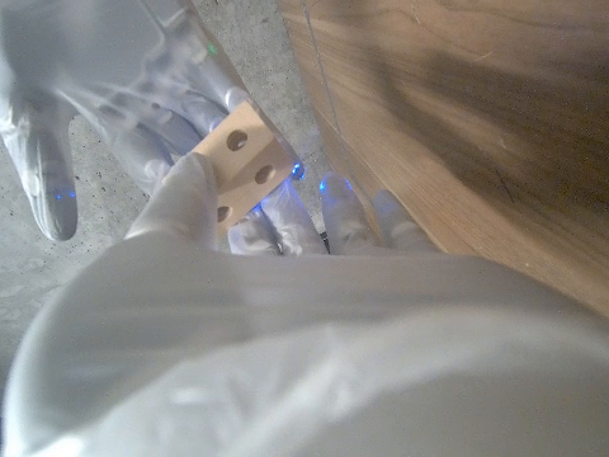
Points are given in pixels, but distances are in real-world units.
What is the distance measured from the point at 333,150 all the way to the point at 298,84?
0.163 metres

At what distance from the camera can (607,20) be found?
9.3 centimetres

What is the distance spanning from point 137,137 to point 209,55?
0.226 ft

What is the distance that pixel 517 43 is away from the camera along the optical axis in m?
0.126

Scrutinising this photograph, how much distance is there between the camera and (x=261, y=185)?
155mm

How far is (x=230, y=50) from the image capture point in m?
0.608

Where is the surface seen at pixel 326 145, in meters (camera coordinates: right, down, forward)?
(0.055, -0.191, 0.713)

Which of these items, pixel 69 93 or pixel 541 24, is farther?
pixel 69 93

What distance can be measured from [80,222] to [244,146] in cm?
79.4

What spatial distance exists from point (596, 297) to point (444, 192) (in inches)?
4.78

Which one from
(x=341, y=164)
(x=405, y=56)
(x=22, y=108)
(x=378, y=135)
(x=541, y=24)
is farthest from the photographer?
(x=341, y=164)

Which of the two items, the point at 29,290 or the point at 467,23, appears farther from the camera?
the point at 29,290

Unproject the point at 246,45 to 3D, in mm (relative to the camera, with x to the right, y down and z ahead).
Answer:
(-123, -357, 608)

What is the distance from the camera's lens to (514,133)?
0.480 ft

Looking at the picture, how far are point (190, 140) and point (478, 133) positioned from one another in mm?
186

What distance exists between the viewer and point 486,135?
16.6 cm

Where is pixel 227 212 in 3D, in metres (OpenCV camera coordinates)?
(-0.043, -0.008, 0.156)

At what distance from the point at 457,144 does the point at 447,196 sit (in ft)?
0.176

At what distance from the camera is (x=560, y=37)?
4.28 inches

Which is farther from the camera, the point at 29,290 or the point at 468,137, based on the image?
the point at 29,290

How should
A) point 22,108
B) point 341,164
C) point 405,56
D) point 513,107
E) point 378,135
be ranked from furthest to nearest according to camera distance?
point 341,164, point 378,135, point 405,56, point 22,108, point 513,107

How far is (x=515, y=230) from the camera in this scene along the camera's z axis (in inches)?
6.85

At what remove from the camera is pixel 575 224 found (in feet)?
0.435
